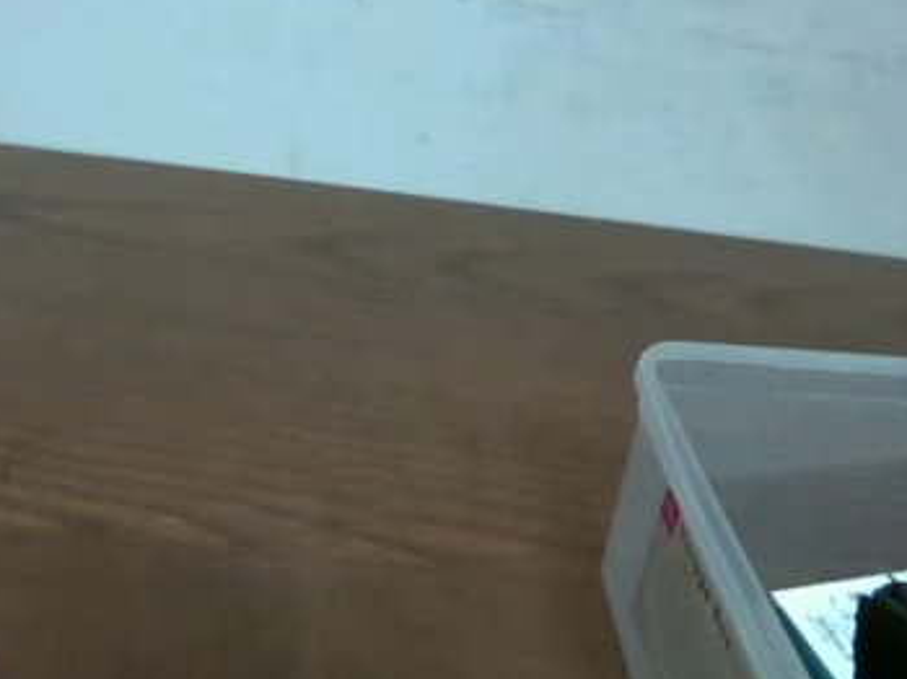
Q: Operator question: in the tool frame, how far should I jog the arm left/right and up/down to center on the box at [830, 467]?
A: 15.1 cm to the right, then 11.8 cm down
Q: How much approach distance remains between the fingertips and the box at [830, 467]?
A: approximately 19.8 cm
